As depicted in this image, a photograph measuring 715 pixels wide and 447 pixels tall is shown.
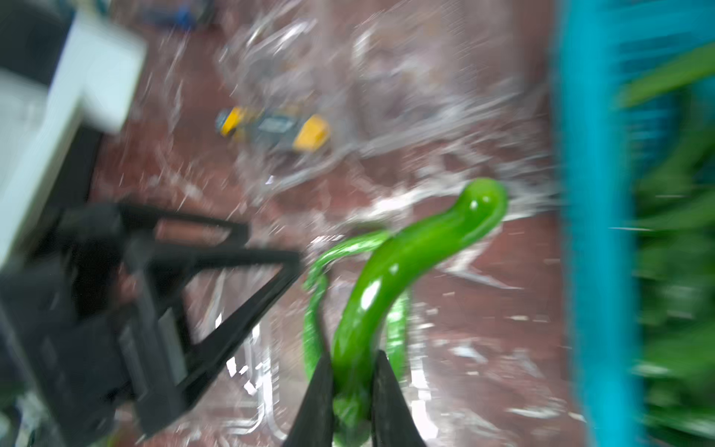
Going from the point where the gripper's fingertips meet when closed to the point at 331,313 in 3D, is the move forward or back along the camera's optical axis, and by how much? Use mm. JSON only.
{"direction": "forward", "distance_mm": 164}

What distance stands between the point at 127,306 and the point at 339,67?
0.277 metres

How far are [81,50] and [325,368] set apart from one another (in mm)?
149

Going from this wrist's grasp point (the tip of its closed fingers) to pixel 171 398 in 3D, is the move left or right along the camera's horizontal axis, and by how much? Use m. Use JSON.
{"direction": "left", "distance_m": 0.075}

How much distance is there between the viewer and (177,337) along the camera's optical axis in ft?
0.356

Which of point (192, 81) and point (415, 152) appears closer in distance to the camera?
point (415, 152)

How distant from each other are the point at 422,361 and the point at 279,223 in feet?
0.645

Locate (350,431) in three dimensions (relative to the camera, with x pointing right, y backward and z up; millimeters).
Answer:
(0, -76, -60)

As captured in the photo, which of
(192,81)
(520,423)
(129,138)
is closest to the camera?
(520,423)

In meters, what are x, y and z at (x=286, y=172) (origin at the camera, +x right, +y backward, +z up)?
(-0.075, -0.290, 0.051)

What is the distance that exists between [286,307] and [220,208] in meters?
0.143

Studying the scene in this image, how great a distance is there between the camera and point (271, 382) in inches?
10.69

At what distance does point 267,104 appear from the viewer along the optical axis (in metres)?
0.307

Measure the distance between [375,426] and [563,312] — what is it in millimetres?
216

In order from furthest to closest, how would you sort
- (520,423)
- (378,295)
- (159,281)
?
(520,423) → (159,281) → (378,295)

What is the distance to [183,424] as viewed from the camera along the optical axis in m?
0.300

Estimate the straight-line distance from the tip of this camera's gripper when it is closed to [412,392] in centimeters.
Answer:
17.5

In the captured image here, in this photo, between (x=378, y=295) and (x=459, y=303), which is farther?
(x=459, y=303)

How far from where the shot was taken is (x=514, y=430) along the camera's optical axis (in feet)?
0.673

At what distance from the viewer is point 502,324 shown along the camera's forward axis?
21.4 cm

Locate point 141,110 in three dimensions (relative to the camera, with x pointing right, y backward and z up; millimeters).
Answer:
(-316, -376, 152)

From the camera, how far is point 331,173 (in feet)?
0.899

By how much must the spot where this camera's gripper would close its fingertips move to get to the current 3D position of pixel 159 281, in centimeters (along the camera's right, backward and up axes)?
(-8.2, -1.1, 2.6)

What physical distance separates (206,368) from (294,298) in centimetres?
16.0

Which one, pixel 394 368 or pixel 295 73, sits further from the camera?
pixel 295 73

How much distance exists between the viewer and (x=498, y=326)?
0.215m

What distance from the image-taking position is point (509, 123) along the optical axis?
8.94 inches
